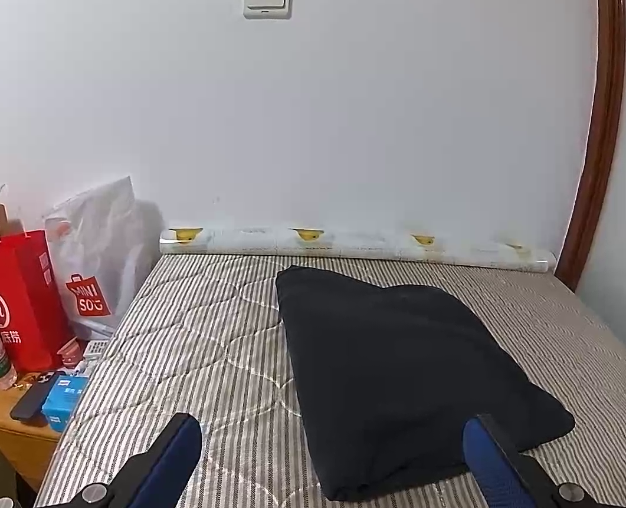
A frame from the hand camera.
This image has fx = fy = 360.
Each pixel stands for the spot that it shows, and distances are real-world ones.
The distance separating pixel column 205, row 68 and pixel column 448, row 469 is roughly 28.8 inches.
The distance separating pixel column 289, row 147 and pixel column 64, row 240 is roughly 18.5 inches.
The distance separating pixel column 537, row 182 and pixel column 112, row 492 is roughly 35.9 inches.
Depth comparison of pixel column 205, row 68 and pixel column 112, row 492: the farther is pixel column 205, row 68.
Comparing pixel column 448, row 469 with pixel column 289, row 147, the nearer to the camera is pixel column 448, row 469.
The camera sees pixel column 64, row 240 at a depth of 22.5 inches.
